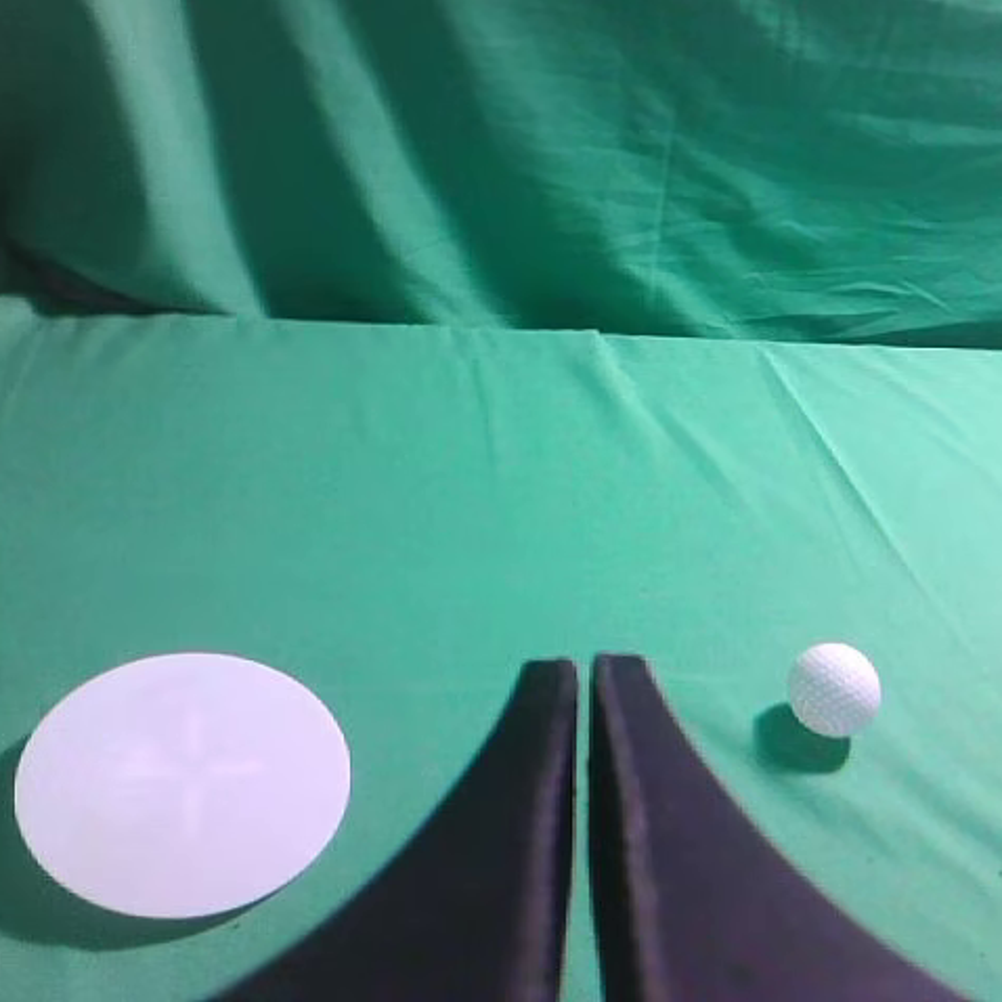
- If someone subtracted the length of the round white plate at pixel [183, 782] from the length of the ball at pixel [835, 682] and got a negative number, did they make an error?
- No.
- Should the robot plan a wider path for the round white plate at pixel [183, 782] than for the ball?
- Yes.
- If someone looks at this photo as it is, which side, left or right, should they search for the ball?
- Right.
